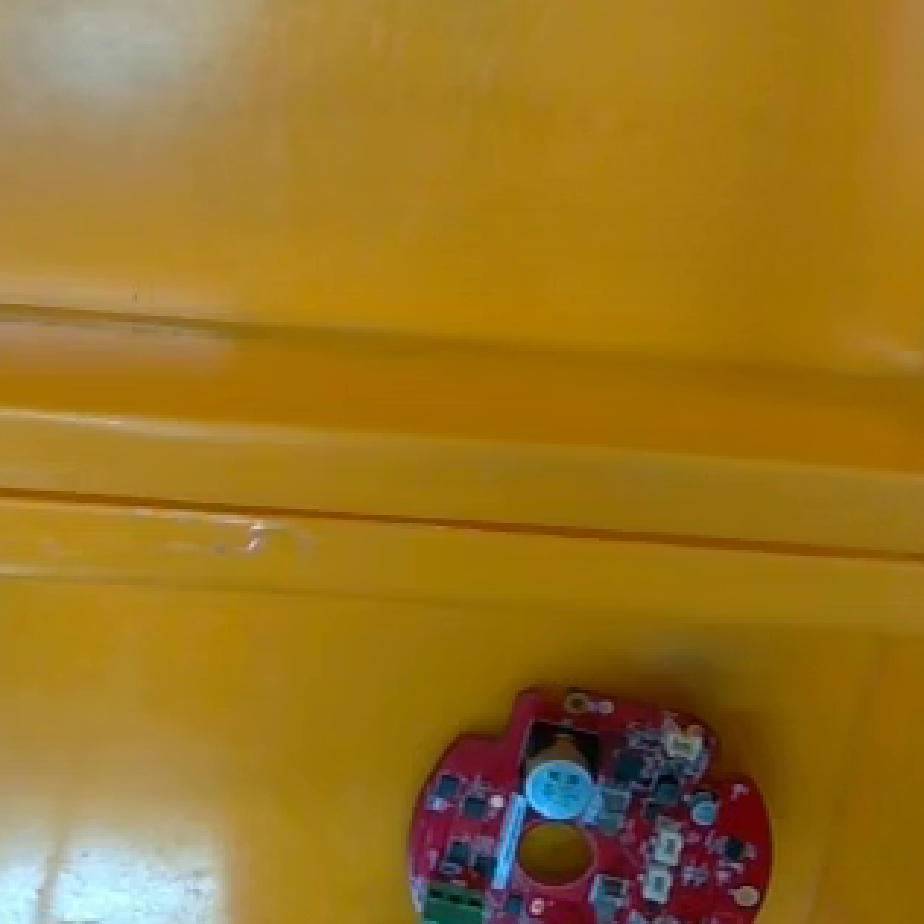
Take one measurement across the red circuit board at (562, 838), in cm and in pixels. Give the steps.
Actual span: about 9.1 cm
Edges: (428, 786), (757, 915)
Span in pixels = sqrt((757 - 428)^2 + (915 - 786)^2) = 353 px
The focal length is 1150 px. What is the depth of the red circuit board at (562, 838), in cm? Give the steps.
Depth = focal length * actual span / span in pixels = 1150 * 9.1 / 353 = 29.6 cm
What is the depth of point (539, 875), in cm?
29.7
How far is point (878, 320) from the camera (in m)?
0.259
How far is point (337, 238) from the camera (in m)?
0.248
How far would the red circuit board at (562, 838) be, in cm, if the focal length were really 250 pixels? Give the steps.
Depth = focal length * actual span / span in pixels = 250 * 9.1 / 353 = 6.4 cm
